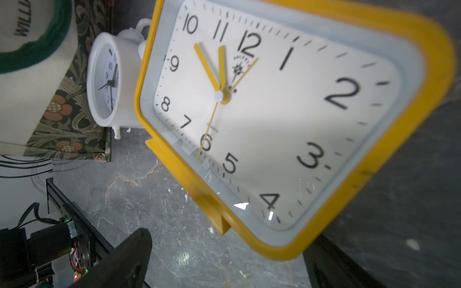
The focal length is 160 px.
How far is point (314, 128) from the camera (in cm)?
7.3
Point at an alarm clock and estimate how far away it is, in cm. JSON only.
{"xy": [284, 94], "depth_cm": 7.9}
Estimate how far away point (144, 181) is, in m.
0.204
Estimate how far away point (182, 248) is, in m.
0.169
